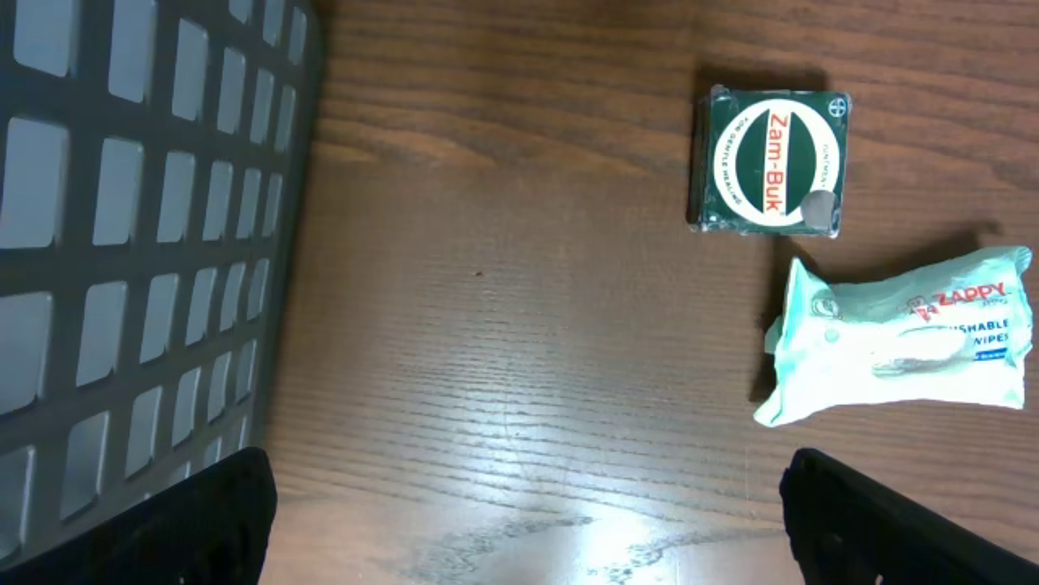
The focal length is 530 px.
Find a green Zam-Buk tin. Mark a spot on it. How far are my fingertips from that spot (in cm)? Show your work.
Where the fingertips would meet: pixel (518, 480), depth ~ 9.5 cm
Green Zam-Buk tin: pixel (770, 145), depth ~ 23.3 cm
Ahead = object depth - fingertip depth = 23.3 - 9.5 = 13.8 cm
Right of the fingertips ~ 11.0 cm
Down from the fingertips ~ -9.9 cm
Distance = sqrt(ahead**2 + right**2 + down**2) = sqrt(13.8**2 + 11.0**2 + (-9.9)**2) = 20.2 cm
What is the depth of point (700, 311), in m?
0.265
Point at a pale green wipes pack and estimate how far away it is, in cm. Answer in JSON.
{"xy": [918, 335], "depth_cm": 22.5}
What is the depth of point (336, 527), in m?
0.289
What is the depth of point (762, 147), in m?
0.233
